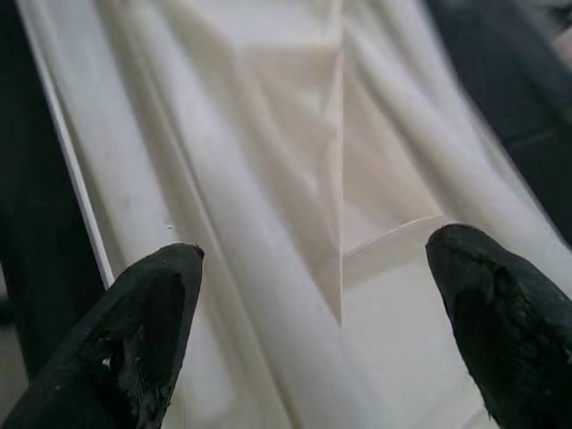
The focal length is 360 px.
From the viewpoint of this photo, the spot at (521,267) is 7.1 centimeters away.
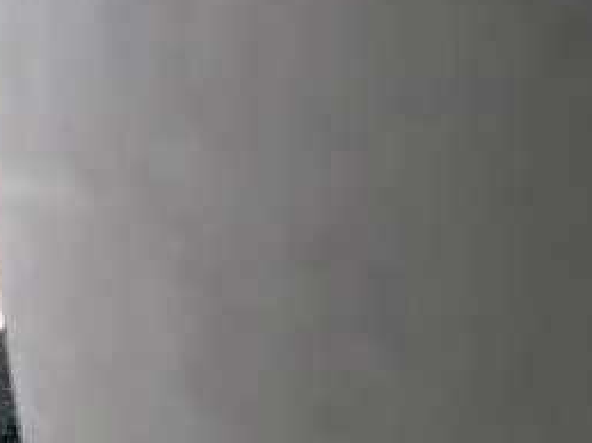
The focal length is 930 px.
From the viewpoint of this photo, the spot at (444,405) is 5.1 centimeters away.
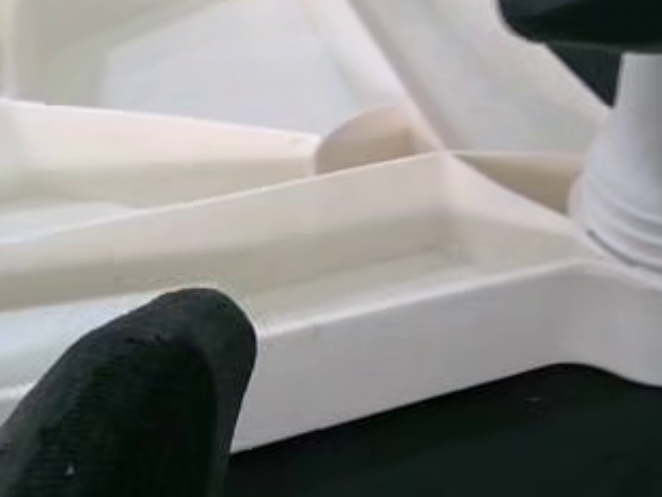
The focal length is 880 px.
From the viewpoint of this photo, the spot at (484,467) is 19.5 centimeters away.
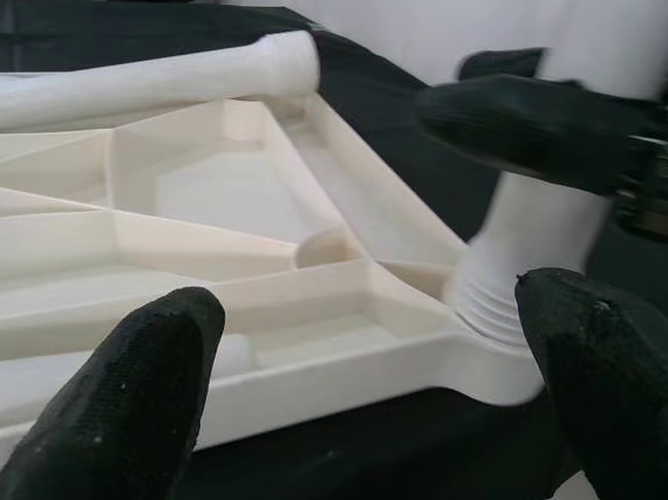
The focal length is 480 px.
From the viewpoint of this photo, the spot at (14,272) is 22.6 centimeters away.
